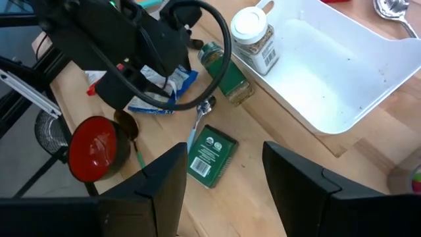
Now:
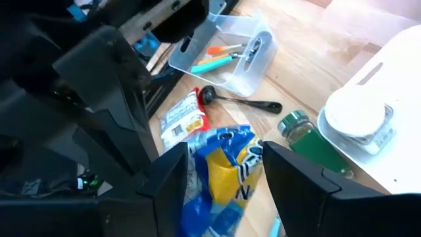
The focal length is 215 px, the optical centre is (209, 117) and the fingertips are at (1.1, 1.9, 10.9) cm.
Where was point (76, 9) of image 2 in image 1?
out of view
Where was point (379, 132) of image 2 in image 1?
[264, 45]
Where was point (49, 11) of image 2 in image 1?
out of view
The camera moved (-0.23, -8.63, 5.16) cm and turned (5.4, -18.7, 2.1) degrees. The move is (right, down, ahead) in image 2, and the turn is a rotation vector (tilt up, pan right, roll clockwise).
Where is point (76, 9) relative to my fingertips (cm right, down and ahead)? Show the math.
In image 1: out of view, so can't triangulate
Depth by eye ~ 10.6 cm
Right of the camera = (x - centre x) * depth / focal length = (76 - 209) * 10.6 / 215 = -6.6 cm
Down from the camera = (y - centre y) * depth / focal length = (9 - 117) * 10.6 / 215 = -5.3 cm
Offset = (right, down, depth) - fingertips = (-6.6, -5.3, 10.6) - (1.1, 1.9, 10.9) = (-7.7, -7.2, -0.3) cm
Between the fingers? no
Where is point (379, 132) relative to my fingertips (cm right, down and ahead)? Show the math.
In image 1: (264, 45)
Lens distortion: small
With the camera's turn undone = (264, 45) rotated by (-5.4, 18.7, -2.1) degrees = (343, 55)
Disparity in y = 55 - 132 = -77 px
Pixels from centre = 55 - 117 = -62 px
Depth = (focal length * move down - pixels from centre * move ahead) / disparity = (215 * (-8.63) - (-62) * 5.16) / (-77) = (-1855.45 - (-319.92)) / (-77) = -1535.53 / (-77) = 19.9 cm
Right of the camera ~ 15.9 cm
Down from the camera ~ 1.4 cm
Offset = (right, down, depth) - fingertips = (15.9, 1.4, 19.9) - (1.1, 1.9, 10.9) = (14.8, -0.5, 9.0) cm
Between the fingers? no
